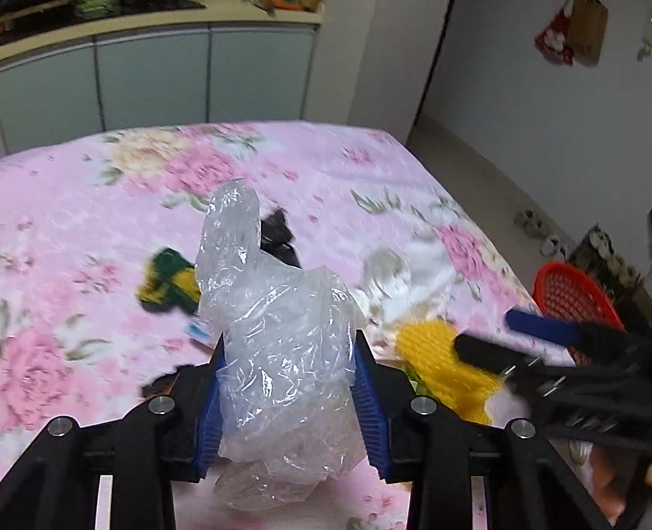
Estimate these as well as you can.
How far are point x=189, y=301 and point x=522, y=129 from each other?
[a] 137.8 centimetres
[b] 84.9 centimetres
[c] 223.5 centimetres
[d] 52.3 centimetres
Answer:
c
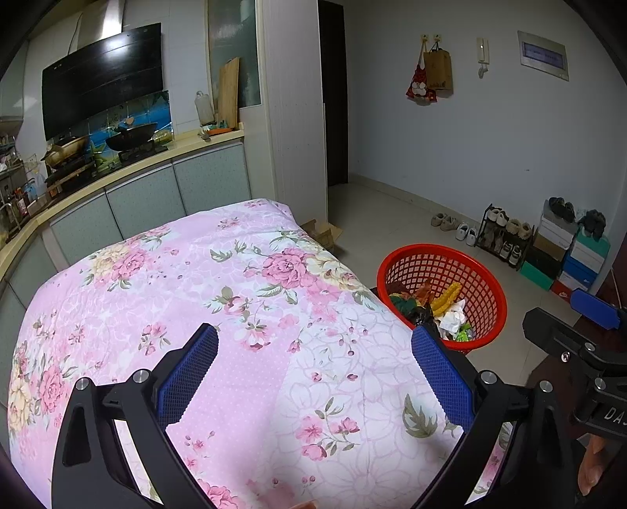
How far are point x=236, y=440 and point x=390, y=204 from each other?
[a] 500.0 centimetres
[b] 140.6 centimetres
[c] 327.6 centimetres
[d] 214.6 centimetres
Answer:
d
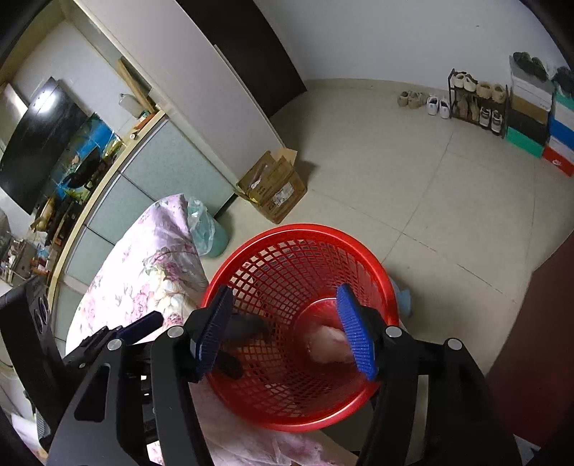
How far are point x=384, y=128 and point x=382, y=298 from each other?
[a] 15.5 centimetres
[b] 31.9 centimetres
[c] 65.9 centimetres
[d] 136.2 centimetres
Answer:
d
